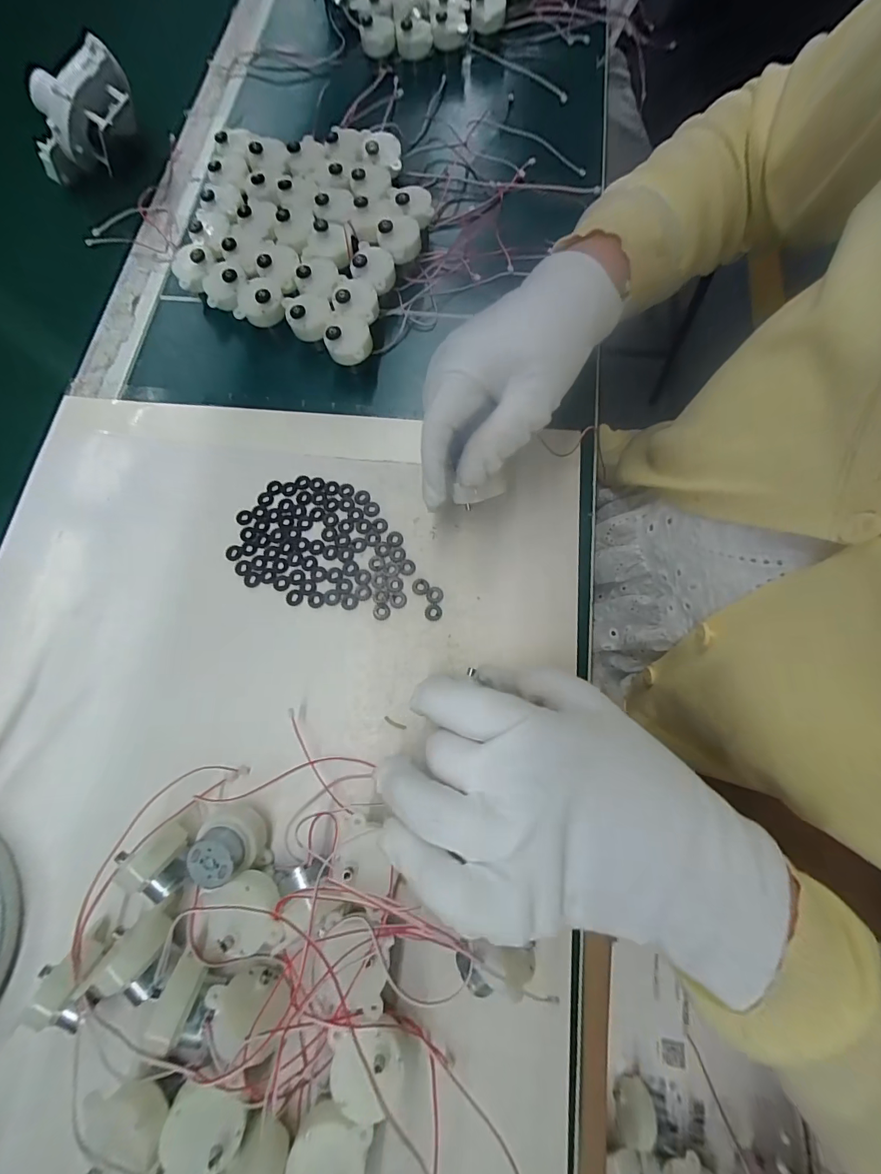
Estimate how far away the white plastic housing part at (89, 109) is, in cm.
35.1
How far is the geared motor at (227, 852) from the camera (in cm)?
21.4
